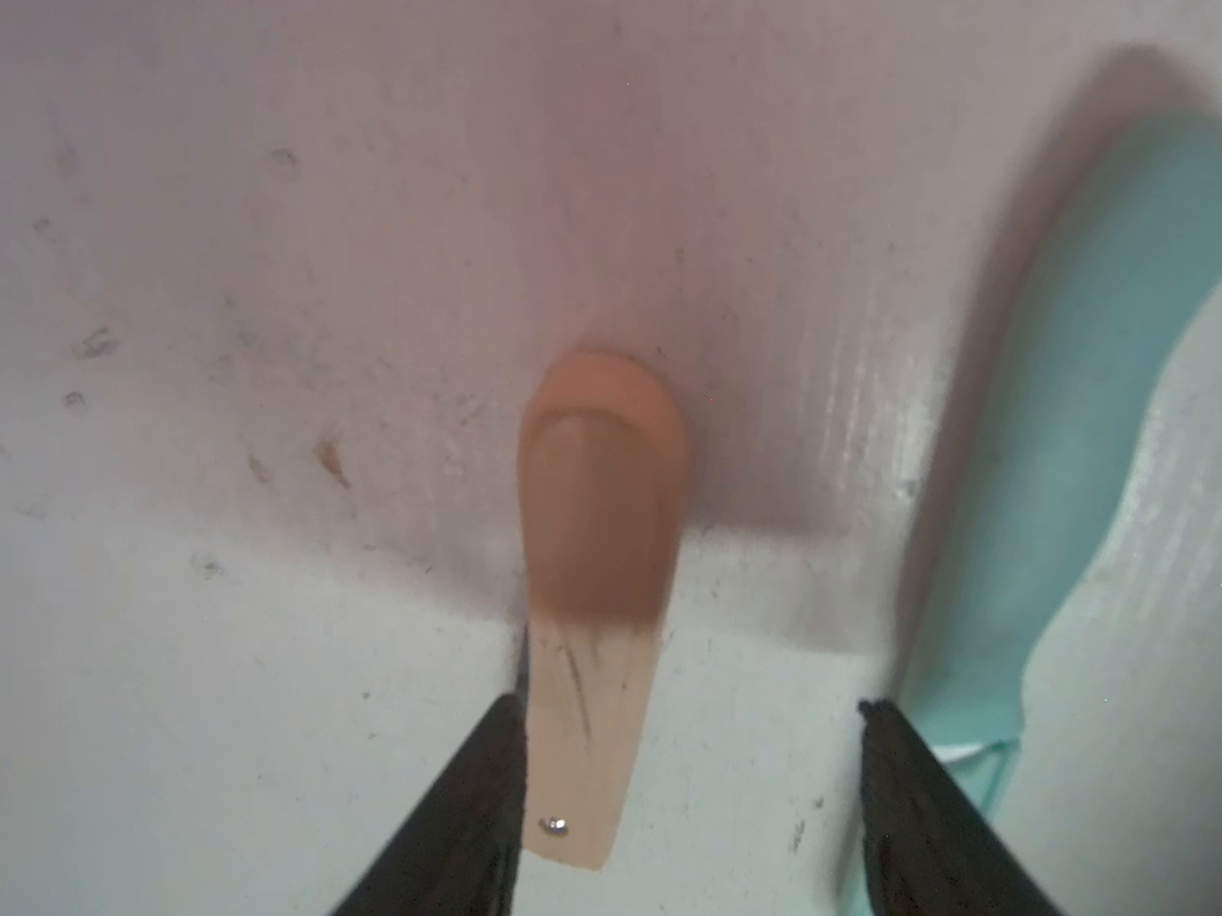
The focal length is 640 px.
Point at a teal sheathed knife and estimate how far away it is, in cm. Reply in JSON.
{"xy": [1169, 210], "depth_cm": 6.8}
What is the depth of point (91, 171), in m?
0.079
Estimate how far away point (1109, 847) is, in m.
0.119
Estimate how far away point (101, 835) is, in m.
0.149
